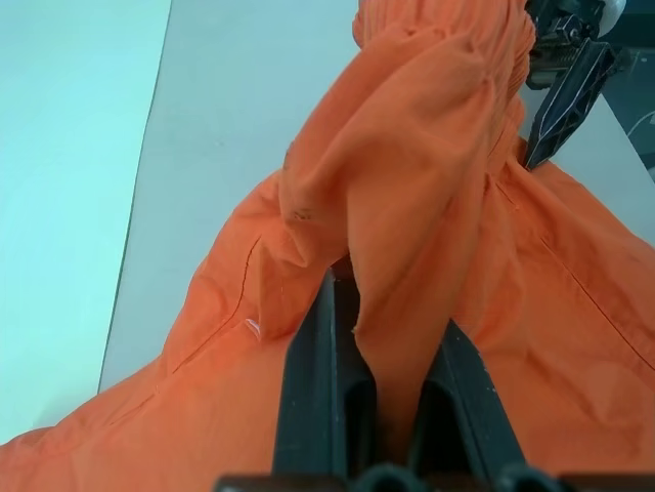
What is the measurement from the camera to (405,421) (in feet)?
0.213

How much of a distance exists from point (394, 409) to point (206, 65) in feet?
1.455

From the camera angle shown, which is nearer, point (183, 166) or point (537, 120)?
point (537, 120)

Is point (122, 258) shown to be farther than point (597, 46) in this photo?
Yes

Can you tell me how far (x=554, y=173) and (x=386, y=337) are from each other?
0.716 feet

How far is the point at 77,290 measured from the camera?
0.318 metres

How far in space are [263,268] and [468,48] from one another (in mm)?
68

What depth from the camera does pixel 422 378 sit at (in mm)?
64

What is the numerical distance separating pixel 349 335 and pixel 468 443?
0.023 m

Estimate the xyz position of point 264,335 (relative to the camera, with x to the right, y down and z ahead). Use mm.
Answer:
(-17, 26, 112)

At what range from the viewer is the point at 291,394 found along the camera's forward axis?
2.30 inches

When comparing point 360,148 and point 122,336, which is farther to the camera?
point 122,336

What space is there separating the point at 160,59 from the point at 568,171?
0.417 metres

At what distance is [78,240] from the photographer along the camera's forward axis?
34.2cm

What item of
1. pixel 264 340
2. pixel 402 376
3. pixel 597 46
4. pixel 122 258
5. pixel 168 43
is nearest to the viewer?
pixel 402 376

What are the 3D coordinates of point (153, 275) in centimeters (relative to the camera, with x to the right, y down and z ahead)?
(-13.5, 2.5, 31.3)

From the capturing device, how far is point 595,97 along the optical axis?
237mm

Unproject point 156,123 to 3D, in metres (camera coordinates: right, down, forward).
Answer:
(-0.169, -0.117, 0.397)

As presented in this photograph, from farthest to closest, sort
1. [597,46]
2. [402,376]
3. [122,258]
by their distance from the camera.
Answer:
[122,258], [597,46], [402,376]

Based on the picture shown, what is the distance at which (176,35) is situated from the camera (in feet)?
1.512

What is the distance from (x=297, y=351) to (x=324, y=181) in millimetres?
29

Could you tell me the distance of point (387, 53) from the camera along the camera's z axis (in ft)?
0.258

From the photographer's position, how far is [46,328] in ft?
1.004
